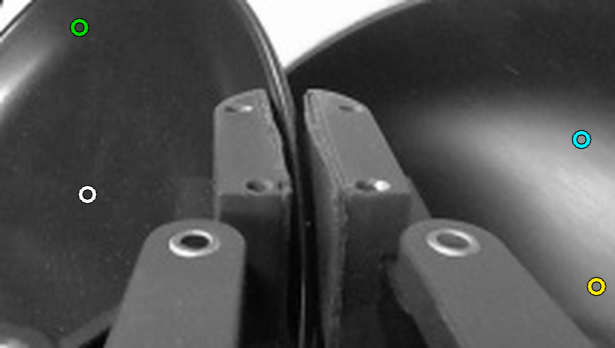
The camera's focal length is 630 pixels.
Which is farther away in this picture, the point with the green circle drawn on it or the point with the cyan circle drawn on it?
the point with the green circle drawn on it

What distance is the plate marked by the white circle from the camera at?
0.186 metres

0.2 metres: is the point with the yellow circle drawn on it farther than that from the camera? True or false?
false

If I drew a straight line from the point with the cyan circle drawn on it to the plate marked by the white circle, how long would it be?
0.136 metres

